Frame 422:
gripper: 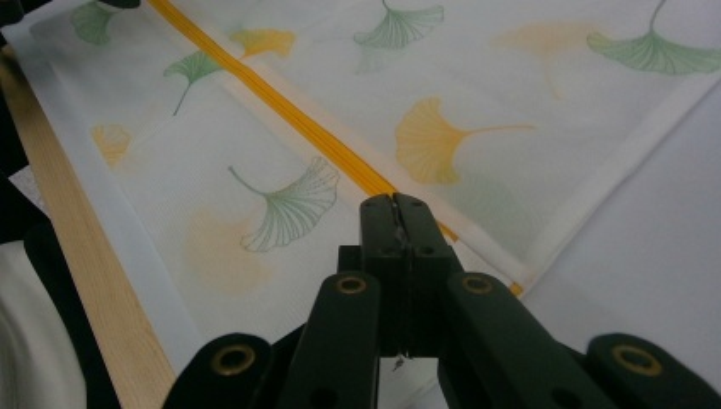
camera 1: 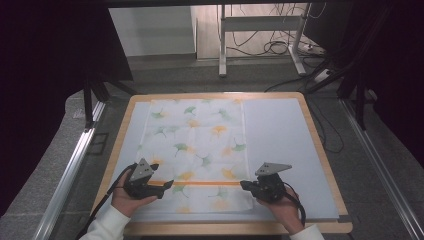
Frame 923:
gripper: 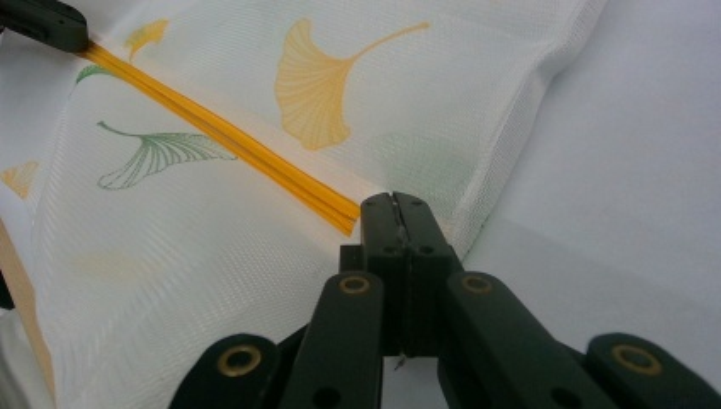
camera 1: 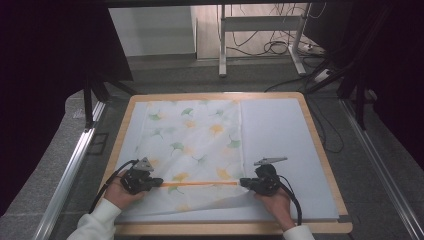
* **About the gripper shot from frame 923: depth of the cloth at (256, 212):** 138 mm
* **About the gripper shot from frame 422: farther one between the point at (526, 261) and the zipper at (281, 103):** the zipper at (281, 103)
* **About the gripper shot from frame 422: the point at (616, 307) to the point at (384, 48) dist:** 172 mm
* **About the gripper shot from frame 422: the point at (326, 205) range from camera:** 167 mm
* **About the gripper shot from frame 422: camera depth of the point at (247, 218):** 172 mm
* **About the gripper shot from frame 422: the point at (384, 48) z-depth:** 216 mm
